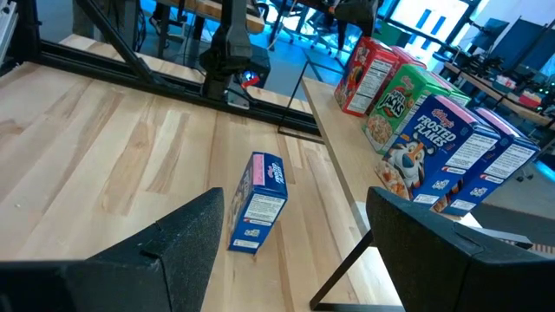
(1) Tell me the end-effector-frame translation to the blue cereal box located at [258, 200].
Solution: 0.029 m to the left / 0.108 m down / 0.186 m forward
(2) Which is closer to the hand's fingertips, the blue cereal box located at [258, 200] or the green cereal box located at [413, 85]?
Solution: the blue cereal box
